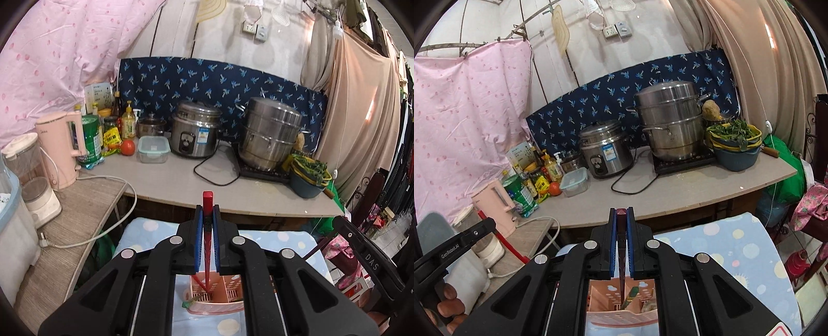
the steel steamer pot at column 269, row 134 distance from lens:
25.1 inches.
estimated depth of the red chopstick at column 207, row 201:
4.4 inches.
the wooden side shelf at column 78, row 207 vs the grey counter at column 181, row 181 nearer camera:
The wooden side shelf.
closer one (pixel column 157, row 292, the rice cooker at column 194, row 137):
Pixel column 157, row 292.
3D dist pixel column 217, row 255 to the rice cooker at column 194, row 137:
26.5 inches.
pixel column 244, row 43 depth (from camera):
31.8 inches.
pixel column 315, row 58 distance from viewpoint:
29.0 inches.
the wooden side shelf at column 78, row 207 to the red chopstick at column 207, row 201 dist:
18.2 inches.
